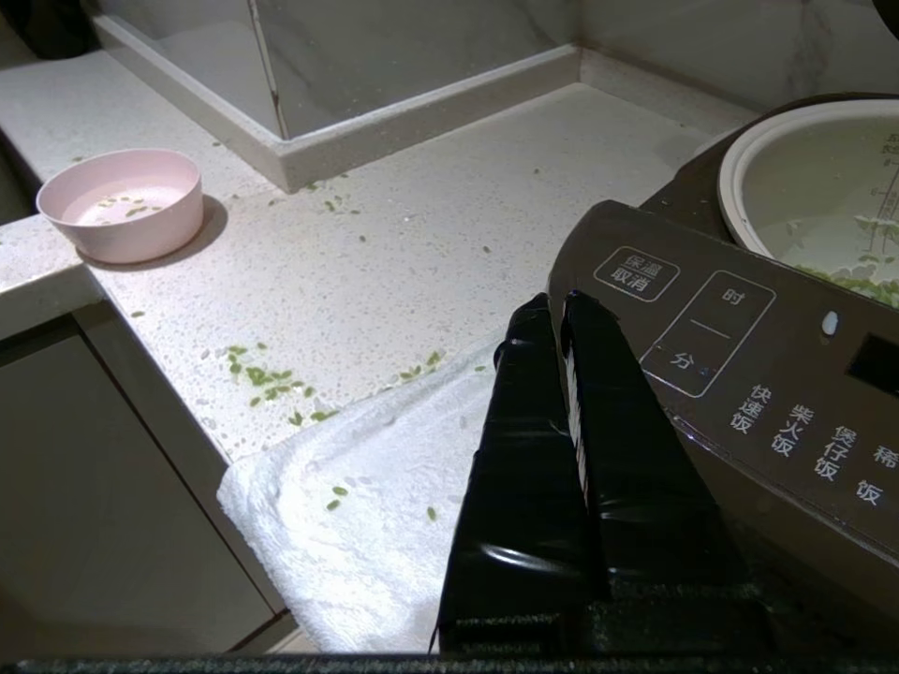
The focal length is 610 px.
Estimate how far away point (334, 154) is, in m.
0.59
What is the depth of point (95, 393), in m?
0.58
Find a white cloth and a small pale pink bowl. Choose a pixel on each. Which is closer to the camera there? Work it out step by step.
White cloth: pixel (351, 558), depth: about 31.5 cm
Small pale pink bowl: pixel (123, 202), depth: about 52.6 cm
Comparison: 31.5 < 52.6
Closer: white cloth
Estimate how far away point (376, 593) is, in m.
0.30
